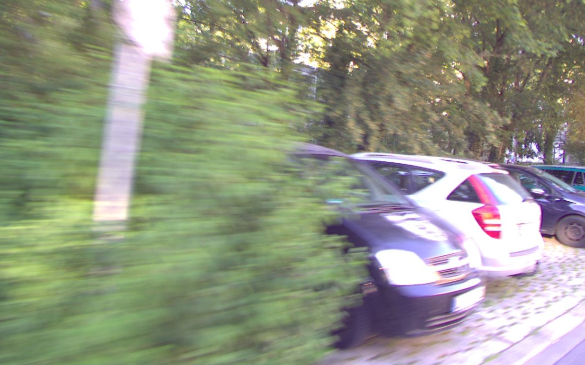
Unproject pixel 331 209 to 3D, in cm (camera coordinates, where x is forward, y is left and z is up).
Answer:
(333, -27, -18)

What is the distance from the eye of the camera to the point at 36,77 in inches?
180

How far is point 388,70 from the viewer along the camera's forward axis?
411 inches

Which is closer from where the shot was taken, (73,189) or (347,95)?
(73,189)

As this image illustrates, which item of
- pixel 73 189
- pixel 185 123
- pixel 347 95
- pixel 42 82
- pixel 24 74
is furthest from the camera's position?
pixel 347 95

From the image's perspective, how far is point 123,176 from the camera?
2.33m

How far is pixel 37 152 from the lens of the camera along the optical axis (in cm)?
228

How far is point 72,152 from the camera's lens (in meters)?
2.37

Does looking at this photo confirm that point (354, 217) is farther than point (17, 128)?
Yes

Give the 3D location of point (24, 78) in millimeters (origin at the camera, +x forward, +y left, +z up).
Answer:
(4332, 2566, 960)

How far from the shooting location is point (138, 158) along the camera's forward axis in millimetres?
2536

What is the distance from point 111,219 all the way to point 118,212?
0.29m

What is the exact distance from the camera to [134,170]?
95.9 inches

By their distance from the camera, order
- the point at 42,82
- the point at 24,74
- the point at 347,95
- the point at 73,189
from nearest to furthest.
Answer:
the point at 73,189 → the point at 42,82 → the point at 24,74 → the point at 347,95

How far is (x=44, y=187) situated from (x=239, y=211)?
1.12 meters

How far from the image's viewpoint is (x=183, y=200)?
2180mm

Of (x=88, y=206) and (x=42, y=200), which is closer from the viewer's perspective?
(x=88, y=206)

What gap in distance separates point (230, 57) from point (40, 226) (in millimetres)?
1639

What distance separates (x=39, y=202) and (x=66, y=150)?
0.29 m

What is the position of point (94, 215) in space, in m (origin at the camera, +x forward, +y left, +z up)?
(2.78, 1.20, -0.19)

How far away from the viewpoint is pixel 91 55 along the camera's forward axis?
5.64 metres

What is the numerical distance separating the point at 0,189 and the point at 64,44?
9.19 ft

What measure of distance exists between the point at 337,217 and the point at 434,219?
1.29 metres
